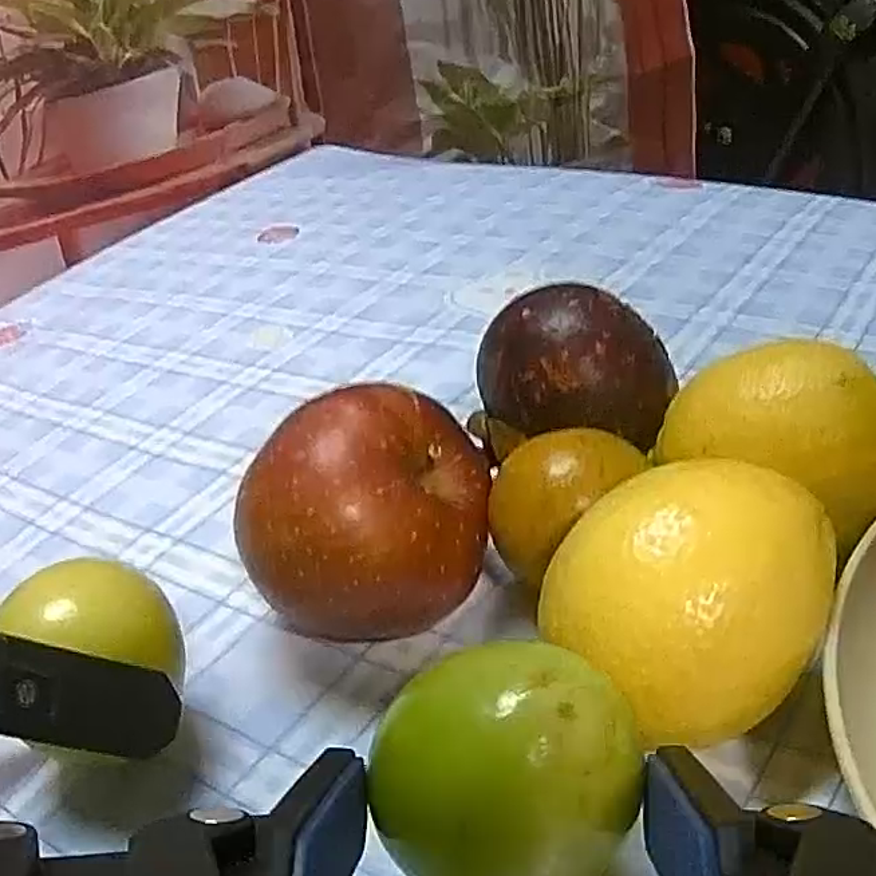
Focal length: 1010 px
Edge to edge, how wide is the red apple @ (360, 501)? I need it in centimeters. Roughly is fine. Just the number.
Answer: 6
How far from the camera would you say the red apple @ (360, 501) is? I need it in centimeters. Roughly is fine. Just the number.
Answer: 22
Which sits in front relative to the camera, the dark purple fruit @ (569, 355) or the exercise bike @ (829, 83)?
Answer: dark purple fruit
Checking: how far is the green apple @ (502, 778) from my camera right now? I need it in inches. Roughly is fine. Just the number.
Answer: 5
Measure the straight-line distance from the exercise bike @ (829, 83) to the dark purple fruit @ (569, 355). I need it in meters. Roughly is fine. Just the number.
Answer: 1.08
